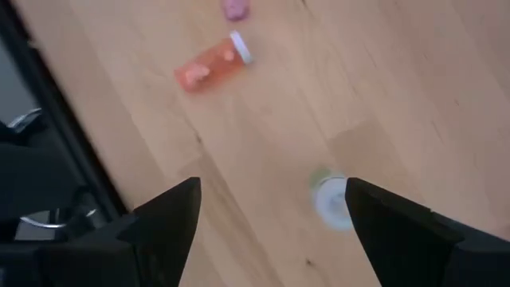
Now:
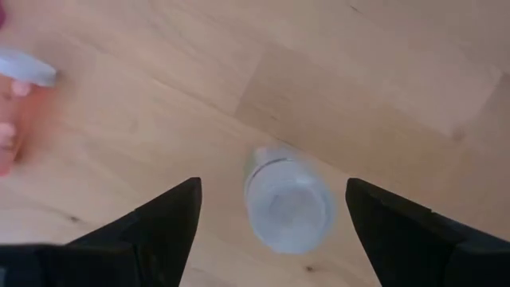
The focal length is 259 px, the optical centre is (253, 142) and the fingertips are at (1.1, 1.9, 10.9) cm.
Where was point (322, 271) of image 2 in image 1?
[315, 267]
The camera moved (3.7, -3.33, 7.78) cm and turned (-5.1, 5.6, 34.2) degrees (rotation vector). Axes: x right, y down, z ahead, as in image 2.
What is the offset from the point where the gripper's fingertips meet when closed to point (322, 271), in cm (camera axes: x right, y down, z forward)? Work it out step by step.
Same point in image 1: (315, 267)
Lens distortion: small
Without the rotation = (315, 267) rotated by (5.1, -5.6, -34.2) degrees = (338, 193)
Shift in y = 193 - 271 = -78 px
Pixels from centre = 193 - 142 = 51 px
Depth = (focal length × move down - pixels from centre × move ahead) / shift = (259 × (-3.33) - 51 × 7.78) / (-78) = (-862.47 - 396.78) / (-78) = -1259.25 / (-78) = 16.1 cm
Right of the camera = (x - centre x) × depth / focal length = (322 - 253) × 16.1 / 259 = 4.3 cm
Down from the camera = (y - centre y) × depth / focal length = (271 - 142) × 16.1 / 259 = 8.0 cm
Offset = (right, down, depth) - fingertips = (4.3, 8.0, 16.1) - (1.1, 1.9, 10.9) = (3.2, 6.1, 5.2) cm
Would closing now pinch that exact spot? no
